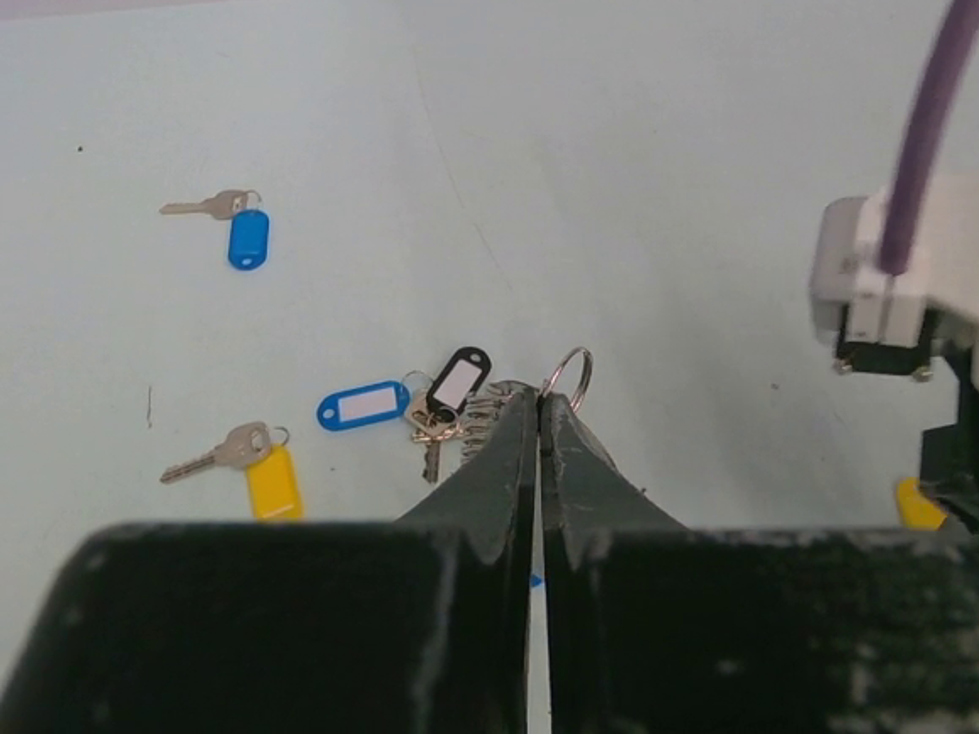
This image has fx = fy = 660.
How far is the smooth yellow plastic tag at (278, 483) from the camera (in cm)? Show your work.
True size ≈ 2.3 cm
Edge pixels: (248, 489), (296, 480)
Size in the image = √((296 - 248)² + (489 - 480)²) = 49 px
Depth = focal length × true size / size in the image = 660 × 2.3 / 49 = 31.0 cm
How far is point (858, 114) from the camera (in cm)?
51.0
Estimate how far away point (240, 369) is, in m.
0.357
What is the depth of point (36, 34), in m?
0.504
